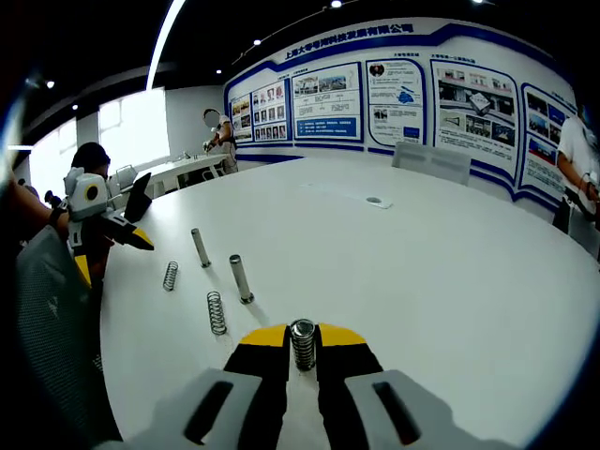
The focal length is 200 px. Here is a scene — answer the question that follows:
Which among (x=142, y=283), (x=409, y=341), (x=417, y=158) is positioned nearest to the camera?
(x=409, y=341)

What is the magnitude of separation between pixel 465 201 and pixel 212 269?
72.8 centimetres

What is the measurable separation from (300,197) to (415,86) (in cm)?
199.4

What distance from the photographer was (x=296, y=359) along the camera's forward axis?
5.03 inches

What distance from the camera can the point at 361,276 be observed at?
0.24m

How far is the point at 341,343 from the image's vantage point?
8.2 cm

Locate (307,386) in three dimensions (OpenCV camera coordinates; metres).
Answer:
(0.002, 0.122, 0.120)

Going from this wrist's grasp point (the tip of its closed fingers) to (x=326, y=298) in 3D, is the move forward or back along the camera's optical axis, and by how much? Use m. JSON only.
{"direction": "forward", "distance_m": 0.081}

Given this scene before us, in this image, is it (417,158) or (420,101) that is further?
(420,101)

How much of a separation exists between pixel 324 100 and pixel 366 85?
2.116 ft

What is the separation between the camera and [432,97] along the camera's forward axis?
4.276 ft

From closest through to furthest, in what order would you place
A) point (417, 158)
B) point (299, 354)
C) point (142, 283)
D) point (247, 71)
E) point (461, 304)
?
1. point (299, 354)
2. point (461, 304)
3. point (142, 283)
4. point (417, 158)
5. point (247, 71)

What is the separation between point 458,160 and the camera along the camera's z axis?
2.239 feet

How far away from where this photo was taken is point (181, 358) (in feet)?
0.43

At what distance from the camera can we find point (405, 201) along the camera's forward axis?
0.47 meters

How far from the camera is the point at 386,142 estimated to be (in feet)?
6.27

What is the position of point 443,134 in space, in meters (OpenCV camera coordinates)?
(1.379, -0.954, 1.411)

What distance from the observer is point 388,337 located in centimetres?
15.5

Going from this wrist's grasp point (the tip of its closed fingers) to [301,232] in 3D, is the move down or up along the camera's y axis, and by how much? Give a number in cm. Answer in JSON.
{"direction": "up", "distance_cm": 5.9}

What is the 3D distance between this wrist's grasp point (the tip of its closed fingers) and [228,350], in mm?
90

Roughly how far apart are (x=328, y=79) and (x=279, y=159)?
5.496ft

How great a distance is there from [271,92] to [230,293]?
3599mm

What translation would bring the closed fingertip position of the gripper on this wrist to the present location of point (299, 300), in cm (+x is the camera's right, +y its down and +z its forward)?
(-0.9, 1.4, 8.1)

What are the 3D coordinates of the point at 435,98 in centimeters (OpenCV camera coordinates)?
(129.4, -130.3, 128.7)

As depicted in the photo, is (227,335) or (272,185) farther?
(272,185)

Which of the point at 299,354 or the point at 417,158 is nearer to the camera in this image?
the point at 299,354

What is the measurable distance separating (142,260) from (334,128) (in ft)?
8.41
